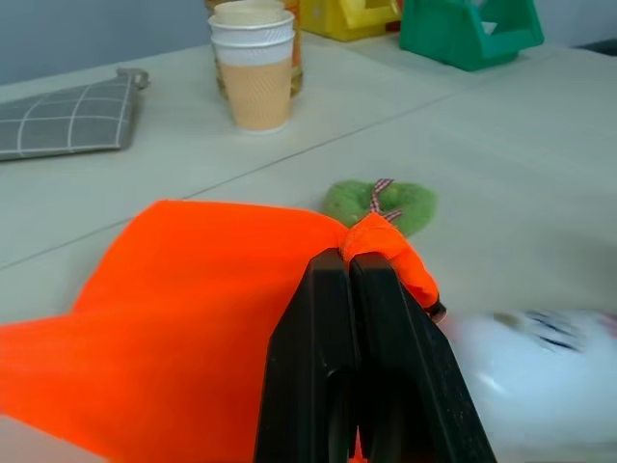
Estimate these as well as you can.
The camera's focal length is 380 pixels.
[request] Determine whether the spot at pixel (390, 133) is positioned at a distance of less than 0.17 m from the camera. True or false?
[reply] false
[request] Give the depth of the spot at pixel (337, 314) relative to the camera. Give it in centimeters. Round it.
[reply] approximately 7 cm
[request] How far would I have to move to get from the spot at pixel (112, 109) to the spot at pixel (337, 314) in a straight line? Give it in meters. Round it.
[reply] approximately 0.38 m
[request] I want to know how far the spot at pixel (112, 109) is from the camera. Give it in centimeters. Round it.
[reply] approximately 36 cm
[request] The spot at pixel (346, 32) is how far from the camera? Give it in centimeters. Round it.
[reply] approximately 61 cm
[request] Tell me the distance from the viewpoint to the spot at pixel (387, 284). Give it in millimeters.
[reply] approximately 72 mm
